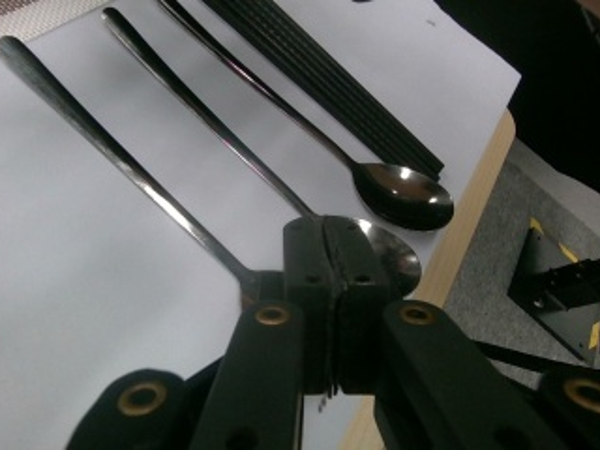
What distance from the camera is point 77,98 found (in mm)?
162

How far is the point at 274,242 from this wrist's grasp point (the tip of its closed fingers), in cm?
6.3

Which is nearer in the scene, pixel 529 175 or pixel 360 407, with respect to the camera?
pixel 360 407

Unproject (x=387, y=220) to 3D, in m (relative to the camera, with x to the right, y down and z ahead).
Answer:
(0.041, -0.002, 0.196)

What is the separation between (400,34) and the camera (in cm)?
27.4

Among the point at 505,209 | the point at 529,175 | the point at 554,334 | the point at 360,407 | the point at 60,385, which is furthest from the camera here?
the point at 529,175

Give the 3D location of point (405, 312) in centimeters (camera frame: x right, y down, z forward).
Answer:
(1.9, 1.6, 7.4)

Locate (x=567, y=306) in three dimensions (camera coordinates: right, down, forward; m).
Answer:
(0.805, 0.247, 1.259)

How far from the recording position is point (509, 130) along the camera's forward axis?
0.310 m

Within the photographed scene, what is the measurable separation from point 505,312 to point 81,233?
1.261 m

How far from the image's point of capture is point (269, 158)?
0.191m

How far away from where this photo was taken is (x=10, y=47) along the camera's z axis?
0.155 metres

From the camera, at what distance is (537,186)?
149.1 cm

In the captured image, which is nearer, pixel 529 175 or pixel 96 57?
pixel 96 57

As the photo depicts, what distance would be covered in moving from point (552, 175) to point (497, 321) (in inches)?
25.16

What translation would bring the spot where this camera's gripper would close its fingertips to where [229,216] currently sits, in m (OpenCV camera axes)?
(-0.034, -0.011, 0.057)

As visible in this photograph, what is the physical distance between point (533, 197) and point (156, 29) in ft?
5.062

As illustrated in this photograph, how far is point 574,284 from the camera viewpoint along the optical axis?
1184mm

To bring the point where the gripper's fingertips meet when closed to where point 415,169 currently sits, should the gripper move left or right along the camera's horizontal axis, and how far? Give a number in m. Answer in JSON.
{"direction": "right", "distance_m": 0.058}

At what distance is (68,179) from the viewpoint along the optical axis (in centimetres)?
14.8

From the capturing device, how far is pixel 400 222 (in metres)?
0.193

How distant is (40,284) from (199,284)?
0.054m

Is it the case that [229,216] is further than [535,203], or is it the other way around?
[535,203]

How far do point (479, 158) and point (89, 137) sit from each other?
21.7 cm

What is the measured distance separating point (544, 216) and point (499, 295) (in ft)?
1.396

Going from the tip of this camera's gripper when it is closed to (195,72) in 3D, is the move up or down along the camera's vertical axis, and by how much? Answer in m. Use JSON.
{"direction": "up", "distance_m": 0.081}

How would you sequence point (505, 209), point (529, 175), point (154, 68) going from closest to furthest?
point (154, 68) < point (505, 209) < point (529, 175)
